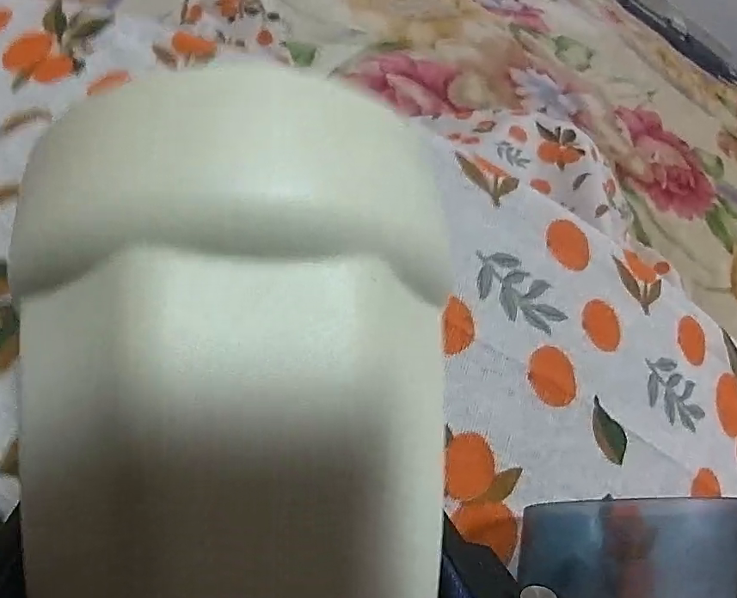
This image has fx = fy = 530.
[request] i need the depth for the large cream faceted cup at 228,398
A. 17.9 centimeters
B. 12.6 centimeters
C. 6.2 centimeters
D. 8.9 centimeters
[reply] C.
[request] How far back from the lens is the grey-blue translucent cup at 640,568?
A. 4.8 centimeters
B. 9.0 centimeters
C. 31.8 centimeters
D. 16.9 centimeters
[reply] B.
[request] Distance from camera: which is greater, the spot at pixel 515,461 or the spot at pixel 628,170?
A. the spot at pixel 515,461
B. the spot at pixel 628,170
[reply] B.
